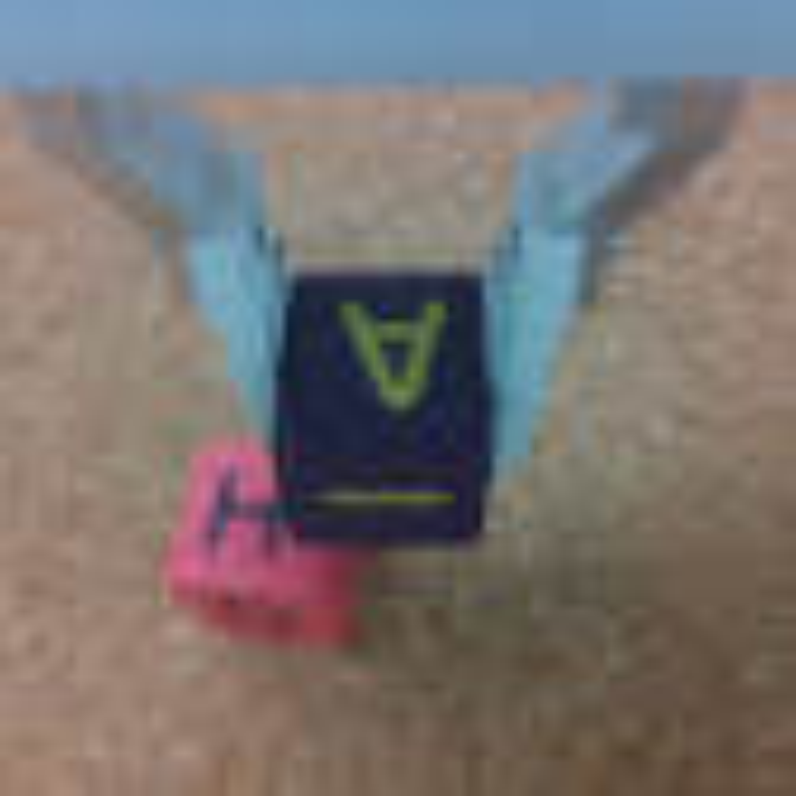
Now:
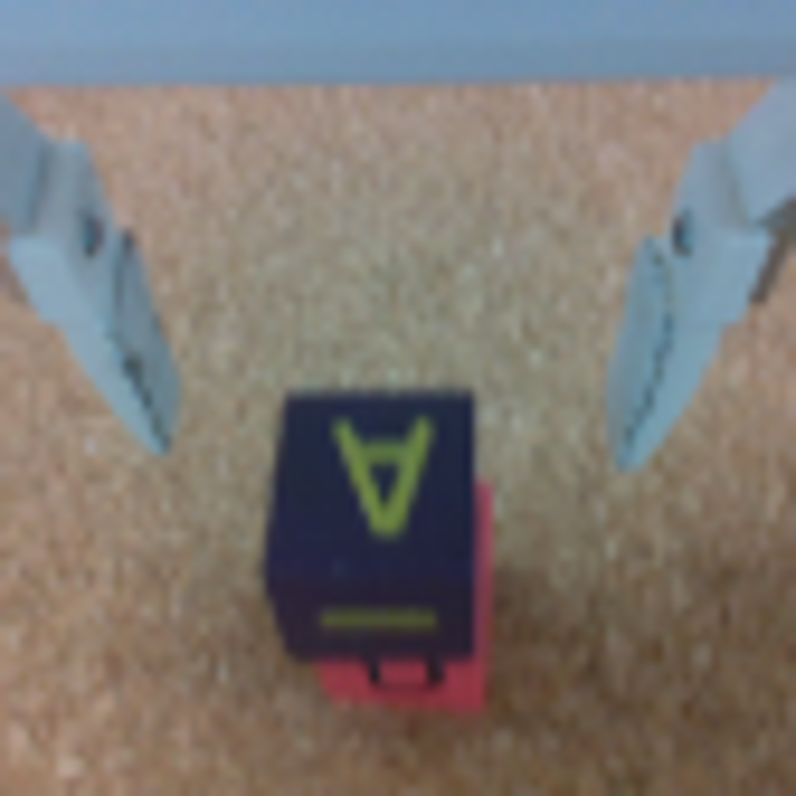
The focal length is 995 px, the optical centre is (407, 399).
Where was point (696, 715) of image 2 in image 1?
[522, 659]
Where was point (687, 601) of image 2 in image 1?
[532, 563]
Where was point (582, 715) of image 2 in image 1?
[425, 655]
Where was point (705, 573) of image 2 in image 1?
[552, 534]
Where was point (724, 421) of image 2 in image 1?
[592, 395]
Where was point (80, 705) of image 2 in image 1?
[0, 628]
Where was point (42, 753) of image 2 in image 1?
out of view
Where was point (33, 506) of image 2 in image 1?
out of view
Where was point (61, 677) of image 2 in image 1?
out of view
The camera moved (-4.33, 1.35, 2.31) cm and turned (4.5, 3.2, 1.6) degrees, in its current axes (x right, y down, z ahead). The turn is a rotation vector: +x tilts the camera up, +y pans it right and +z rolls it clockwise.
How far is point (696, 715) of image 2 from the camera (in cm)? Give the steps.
In image 1: (522, 659)
Lens distortion: small
With the camera's turn undone = (522, 659) rotated by (-4.5, -3.2, -1.6) degrees = (476, 740)
Disparity in x = 476 - 696 = -220 px
Pixels from centre = 476 - 407 = 69 px
Depth = (focal length * move right - pixels from centre * move ahead) / disparity = (995 * (-4.33) - 69 * 2.31) / (-220) = (-4308.35 - 159.39) / (-220) = -4467.74 / (-220) = 20.3 cm
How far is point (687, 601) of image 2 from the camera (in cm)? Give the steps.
In image 1: (532, 563)
Lens distortion: small
With the camera's turn undone = (532, 563) rotated by (-4.5, -3.2, -1.6) degrees = (483, 640)
Disparity in x = 483 - 687 = -204 px
Pixels from centre = 483 - 407 = 76 px
Depth = (focal length * move right - pixels from centre * move ahead) / disparity = (995 * (-4.33) - 76 * 2.31) / (-204) = (-4308.35 - 175.56) / (-204) = -4483.91 / (-204) = 22.0 cm
